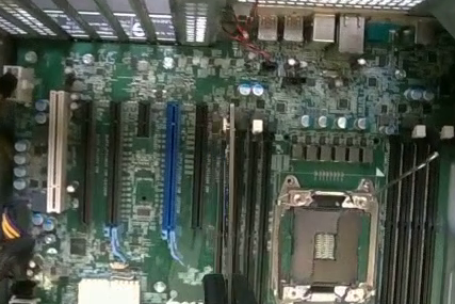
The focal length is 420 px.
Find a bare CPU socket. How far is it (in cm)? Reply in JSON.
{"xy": [324, 243], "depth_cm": 31.0}
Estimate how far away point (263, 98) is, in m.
0.31
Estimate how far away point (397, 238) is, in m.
0.31
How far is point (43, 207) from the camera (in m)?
0.30
